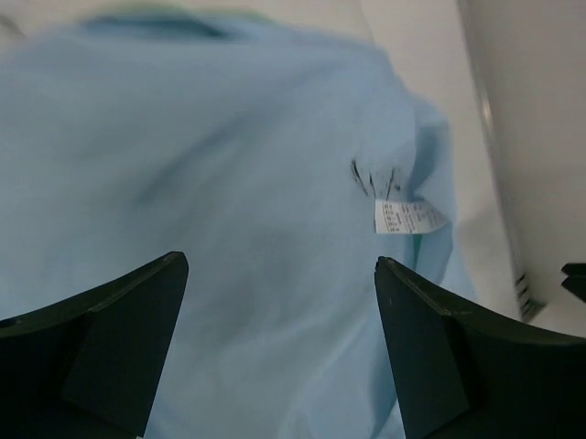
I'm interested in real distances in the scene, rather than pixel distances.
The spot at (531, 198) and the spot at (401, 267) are 74 cm apart.
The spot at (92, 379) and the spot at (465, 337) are 8 cm apart.
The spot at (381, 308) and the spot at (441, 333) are 6 cm apart.
